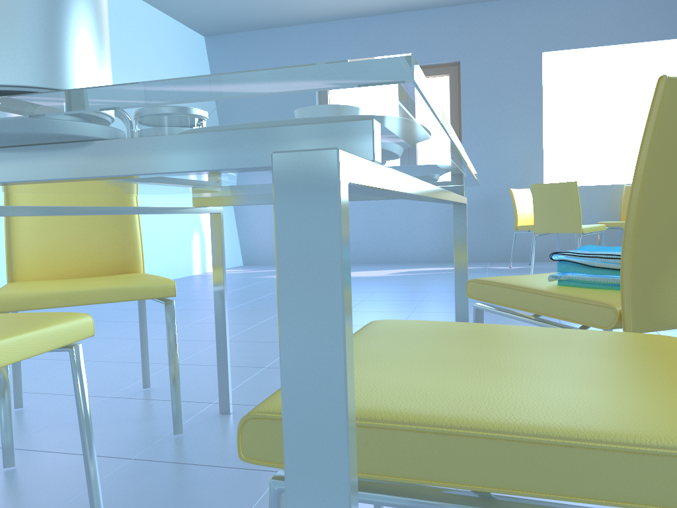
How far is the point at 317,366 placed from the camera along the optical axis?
10.5 inches

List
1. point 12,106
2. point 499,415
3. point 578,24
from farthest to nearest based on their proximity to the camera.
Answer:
point 578,24 → point 499,415 → point 12,106

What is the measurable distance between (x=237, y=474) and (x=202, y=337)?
1.45 metres

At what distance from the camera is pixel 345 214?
0.87 feet

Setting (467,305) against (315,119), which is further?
(467,305)

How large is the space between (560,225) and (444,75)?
2297 millimetres

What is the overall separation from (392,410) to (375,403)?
0.02 m

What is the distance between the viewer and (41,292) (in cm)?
128

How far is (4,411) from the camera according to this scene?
126cm

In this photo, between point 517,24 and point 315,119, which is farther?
point 517,24

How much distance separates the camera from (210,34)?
6296 millimetres

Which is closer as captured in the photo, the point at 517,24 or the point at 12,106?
the point at 12,106

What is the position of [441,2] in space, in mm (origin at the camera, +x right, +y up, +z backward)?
(978, 2392, -5575)

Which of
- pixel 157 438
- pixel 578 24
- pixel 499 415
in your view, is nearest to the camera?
pixel 499 415

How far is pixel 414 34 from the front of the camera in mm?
5802

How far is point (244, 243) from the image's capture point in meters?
6.44

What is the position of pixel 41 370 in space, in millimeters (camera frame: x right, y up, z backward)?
(-1074, -419, -2119)

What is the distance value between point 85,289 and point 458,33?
17.1 feet

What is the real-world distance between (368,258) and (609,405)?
5.66 meters

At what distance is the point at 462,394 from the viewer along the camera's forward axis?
0.46 metres

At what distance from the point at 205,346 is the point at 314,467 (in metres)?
2.24

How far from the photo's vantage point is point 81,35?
390 mm

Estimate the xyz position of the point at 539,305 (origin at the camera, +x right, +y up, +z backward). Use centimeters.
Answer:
(36, -9, -104)
